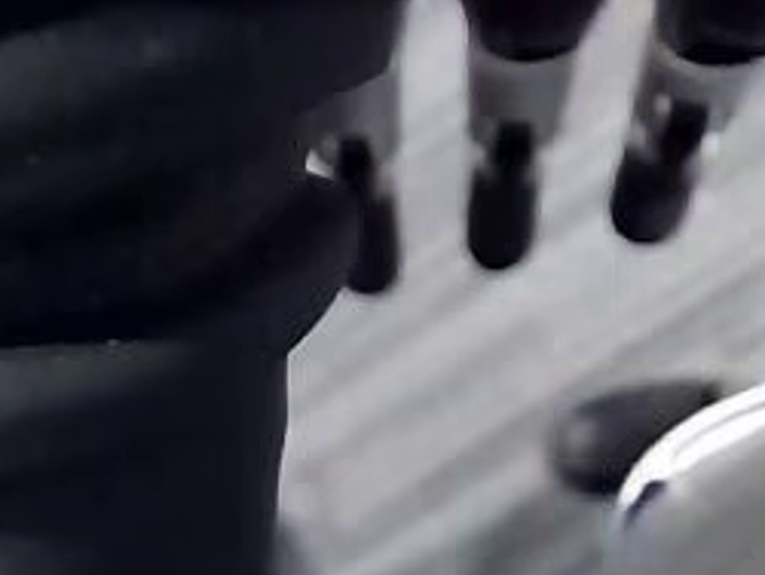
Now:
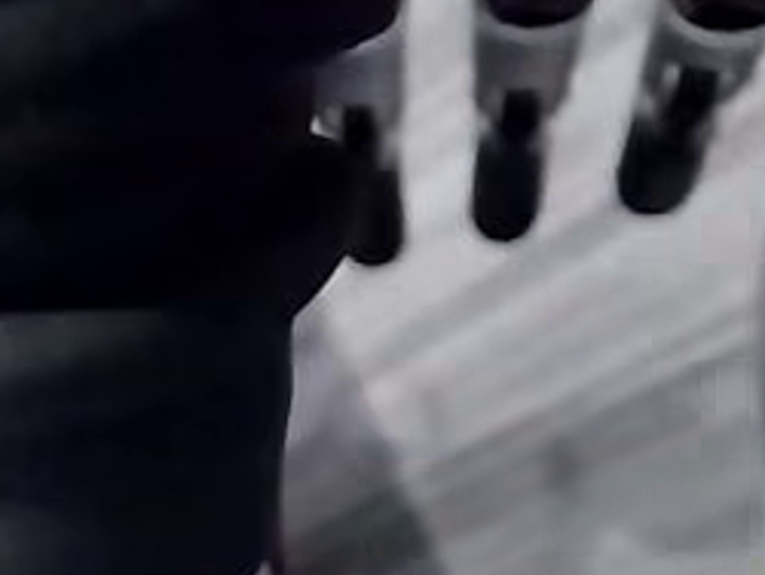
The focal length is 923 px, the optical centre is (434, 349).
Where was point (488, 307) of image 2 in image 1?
[452, 501]
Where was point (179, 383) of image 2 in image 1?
on the gripper
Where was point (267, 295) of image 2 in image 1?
on the gripper
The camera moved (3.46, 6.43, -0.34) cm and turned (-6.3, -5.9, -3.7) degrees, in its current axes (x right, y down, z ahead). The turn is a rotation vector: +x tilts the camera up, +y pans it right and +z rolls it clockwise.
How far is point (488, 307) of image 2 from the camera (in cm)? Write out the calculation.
Same point in image 1: (452, 501)
Lens distortion: small
With the camera's turn undone = (452, 501) rotated by (6.3, 5.9, 3.7) degrees = (540, 403)
Shift in y = 403 - 307 = 96 px
Pixels from centre = 403 - 349 = 54 px
Depth = (focal length · move down - pixels from centre · move ahead) / shift = (923 · 6.43 - 54 · (-0.34)) / 96 = (5934.89 - (-18.36)) / 96 = 5953.25 / 96 = 62.0 cm
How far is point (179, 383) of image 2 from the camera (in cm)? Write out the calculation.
Same point in image 1: it moves with the camera, so can't triangulate
Depth by eye ≈ 6.1 cm
